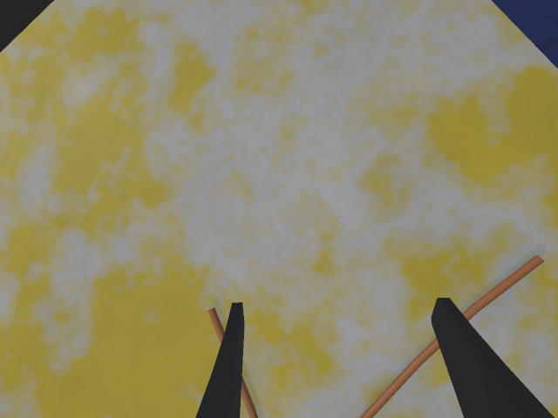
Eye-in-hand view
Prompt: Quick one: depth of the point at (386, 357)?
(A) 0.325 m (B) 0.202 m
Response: B

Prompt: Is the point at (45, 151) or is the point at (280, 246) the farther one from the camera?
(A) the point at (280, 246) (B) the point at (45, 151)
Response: B

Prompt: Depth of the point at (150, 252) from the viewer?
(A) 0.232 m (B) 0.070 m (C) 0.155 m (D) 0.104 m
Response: A

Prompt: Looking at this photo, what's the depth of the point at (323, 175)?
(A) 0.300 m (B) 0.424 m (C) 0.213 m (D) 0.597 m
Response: C

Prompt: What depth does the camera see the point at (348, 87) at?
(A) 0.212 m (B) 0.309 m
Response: A

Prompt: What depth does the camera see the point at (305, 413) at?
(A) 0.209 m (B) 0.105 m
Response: A

